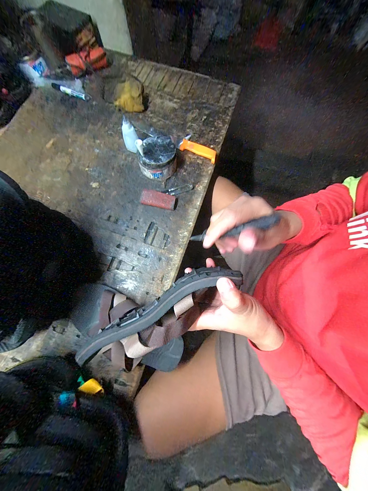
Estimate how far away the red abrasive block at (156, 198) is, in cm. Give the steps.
Edge pixels: (140, 195), (176, 203)
Real size parallel to the image plane ≈ 9.6 cm
Apparent size = √((176 − 140)² + (203 − 195)²) = 37 px
Focal length ≈ 150 px
Depth = focal length × real size / apparent size = 150 × 9.6 / 37 = 38.9 cm
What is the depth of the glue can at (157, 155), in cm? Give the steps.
Edge pixels: (158, 136), (158, 180)
Real size parallel to the image plane ≈ 12.0 cm
Apparent size = 180 − 136 = 44 px
Depth = focal length × real size / apparent size = 150 × 12.0 / 44 = 40.9 cm
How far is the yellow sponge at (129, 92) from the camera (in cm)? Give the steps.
Edge pixels: (130, 77), (131, 113)
Real size parallel to the image plane ≈ 11.2 cm
Apparent size = √((131 − 130)² + (113 − 77)²) = 36 px
Depth = focal length × real size / apparent size = 150 × 11.2 / 36 = 46.7 cm
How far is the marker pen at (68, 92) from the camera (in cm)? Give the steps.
Edge pixels: (51, 84), (89, 99)
Real size parallel to the image plane ≈ 13.0 cm
Apparent size = √((89 − 51)² + (99 − 84)²) = 41 px
Depth = focal length × real size / apparent size = 150 × 13.0 / 41 = 47.6 cm
